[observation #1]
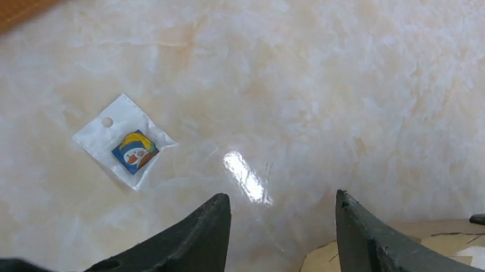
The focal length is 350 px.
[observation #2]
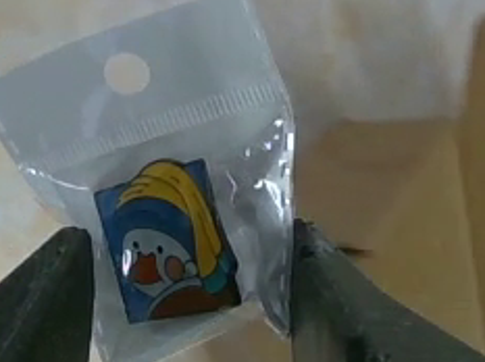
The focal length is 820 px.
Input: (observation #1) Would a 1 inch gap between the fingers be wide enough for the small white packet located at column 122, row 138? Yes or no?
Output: No.
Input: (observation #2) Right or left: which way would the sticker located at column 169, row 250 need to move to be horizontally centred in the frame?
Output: Right.
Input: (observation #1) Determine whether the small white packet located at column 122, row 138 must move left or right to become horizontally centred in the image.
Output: Right.
